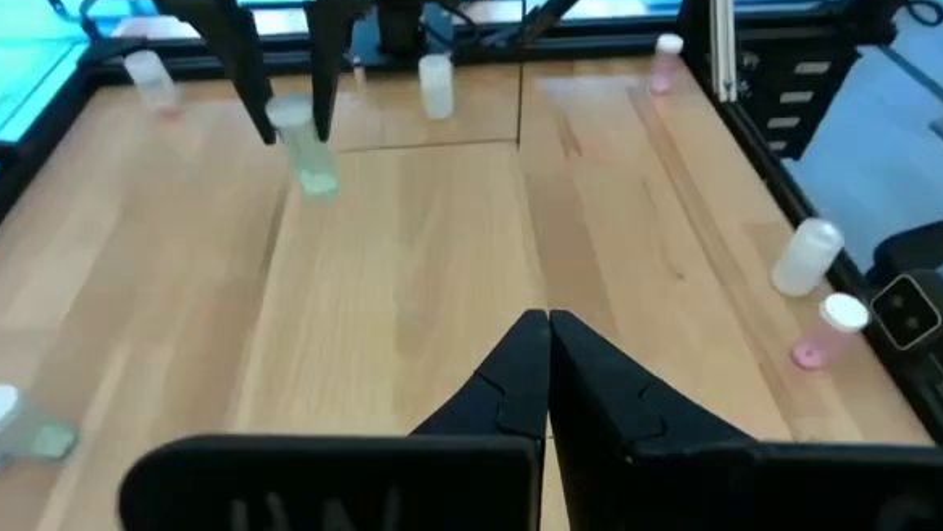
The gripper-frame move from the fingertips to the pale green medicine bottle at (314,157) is 119mm to the left, 1mm up and 205mm forward.
